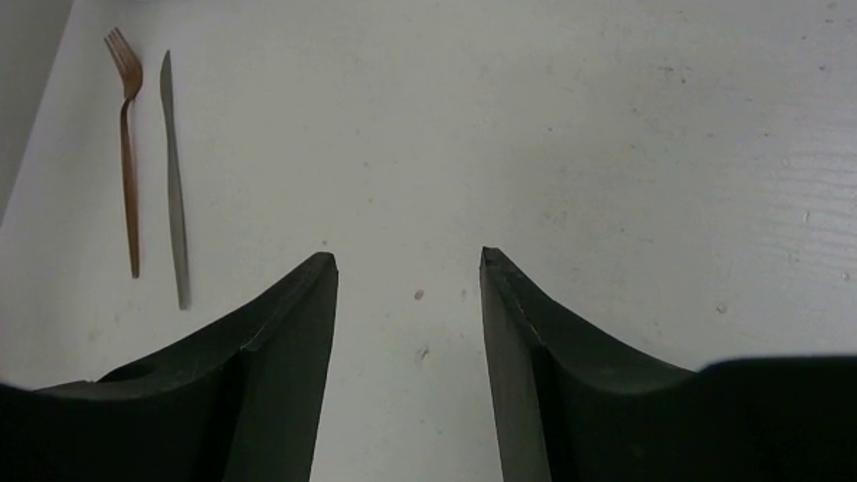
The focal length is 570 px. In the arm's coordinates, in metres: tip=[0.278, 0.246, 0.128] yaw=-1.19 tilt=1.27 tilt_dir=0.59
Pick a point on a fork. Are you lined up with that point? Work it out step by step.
Fork: at (126, 150)
Spot straight below the gripper: (561, 304)
Offset right in the picture: about -0.356 m
Offset up in the picture: about 0.153 m
Picture right, in the arm's axes = (cos(yaw), sin(yaw)) = (cos(-1.19), sin(-1.19)) = (0.372, -0.928)
Picture up, in the arm's axes = (-sin(yaw), cos(yaw)) = (0.928, 0.372)
Move = offset right * picture right + offset up * picture up = -0.356 * (0.372, -0.928) + 0.153 * (0.928, 0.372) = (0.010, 0.387) m
Goal = tip + move = (0.278, 0.246) + (0.010, 0.387) = (0.288, 0.633) m
Distance to move = sqrt(0.010^2 + 0.387^2) = 0.387 m
Lined up (within 0.02 m)? 0.387 >= 0.02, so no
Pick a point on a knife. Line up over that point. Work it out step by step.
Knife: at (175, 179)
Spot straight below the gripper: (561, 304)
Offset right in the picture: about -0.283 m
Offset up in the picture: about 0.113 m
Picture right, in the arm's axes = (cos(yaw), sin(yaw)) = (cos(-1.19), sin(-1.19)) = (0.372, -0.928)
Picture up, in the arm's axes = (-sin(yaw), cos(yaw)) = (0.928, 0.372)
Move = offset right * picture right + offset up * picture up = -0.283 * (0.372, -0.928) + 0.113 * (0.928, 0.372) = (0.000, 0.305) m
Goal = tip + move = (0.278, 0.246) + (0.000, 0.305) = (0.278, 0.551) m
Distance to move = sqrt(0.000^2 + 0.305^2) = 0.305 m
Lined up already (within 0.02 m)? 0.305 >= 0.02, so no
